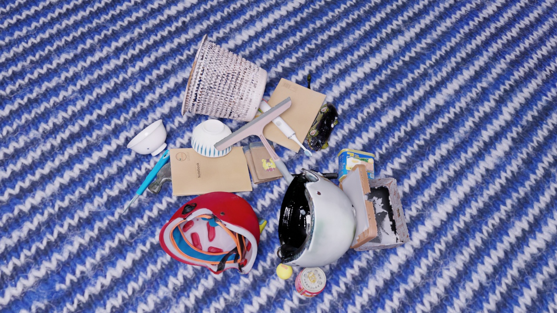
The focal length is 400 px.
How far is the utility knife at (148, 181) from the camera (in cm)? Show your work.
Opposite edges: (169, 151), (123, 213)
True size across the view ~ 20.7 cm
Size in pixels = sqrt((169 - 123)**2 + (213 - 151)**2) = 77 px
Distance = focal length * true size / size in pixels = 400 * 20.7 / 77 = 107.5 cm
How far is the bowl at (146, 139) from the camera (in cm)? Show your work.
Opposite edges: (127, 147), (162, 120)
True size across the view ~ 12.2 cm
Size in pixels = sqrt((162 - 127)**2 + (147 - 120)**2) = 44 px
Distance = focal length * true size / size in pixels = 400 * 12.2 / 44 = 110.9 cm
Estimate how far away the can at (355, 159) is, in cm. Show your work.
Opposite edges: (338, 164), (373, 164)
True size across the view ~ 9.8 cm
Size in pixels = 373 - 338 = 35 px
Distance = focal length * true size / size in pixels = 400 * 9.8 / 35 = 112.0 cm
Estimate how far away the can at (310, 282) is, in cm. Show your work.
Opposite edges: (294, 282), (326, 282)
True size across the view ~ 7.5 cm
Size in pixels = 326 - 294 = 32 px
Distance = focal length * true size / size in pixels = 400 * 7.5 / 32 = 93.8 cm
